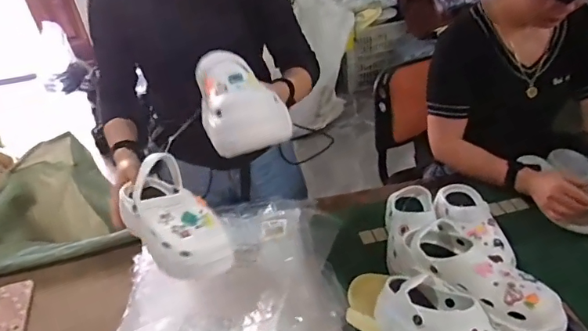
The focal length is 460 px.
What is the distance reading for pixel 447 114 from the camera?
1277 mm

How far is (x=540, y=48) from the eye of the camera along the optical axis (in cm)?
121.6

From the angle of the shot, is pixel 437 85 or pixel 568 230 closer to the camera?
pixel 568 230

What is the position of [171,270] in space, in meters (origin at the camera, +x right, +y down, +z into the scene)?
(-0.203, 0.173, 0.761)

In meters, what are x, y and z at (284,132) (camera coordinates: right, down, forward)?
(-0.013, -0.045, 0.633)

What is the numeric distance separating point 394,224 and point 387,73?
2.587 ft

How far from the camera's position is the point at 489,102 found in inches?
53.24

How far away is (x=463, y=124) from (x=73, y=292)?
1.169m

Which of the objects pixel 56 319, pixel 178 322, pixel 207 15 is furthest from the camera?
pixel 56 319

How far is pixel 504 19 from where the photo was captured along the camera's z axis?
118.0 cm

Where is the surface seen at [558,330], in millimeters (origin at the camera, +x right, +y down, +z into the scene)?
(393, 246, 696)

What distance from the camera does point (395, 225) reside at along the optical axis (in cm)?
101.2

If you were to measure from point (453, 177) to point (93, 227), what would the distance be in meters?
1.148

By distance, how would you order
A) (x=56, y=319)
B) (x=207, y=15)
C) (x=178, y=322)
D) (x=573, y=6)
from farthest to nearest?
(x=56, y=319), (x=573, y=6), (x=207, y=15), (x=178, y=322)

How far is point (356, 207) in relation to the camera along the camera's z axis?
1123 mm

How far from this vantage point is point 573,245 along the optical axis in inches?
40.31

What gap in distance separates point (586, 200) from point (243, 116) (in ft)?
2.903

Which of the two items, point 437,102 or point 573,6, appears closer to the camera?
point 573,6

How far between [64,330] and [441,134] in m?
1.178

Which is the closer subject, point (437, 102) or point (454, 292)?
point (454, 292)

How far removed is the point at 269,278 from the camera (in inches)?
36.73

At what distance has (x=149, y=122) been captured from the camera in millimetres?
1098

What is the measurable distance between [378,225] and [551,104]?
1.946ft
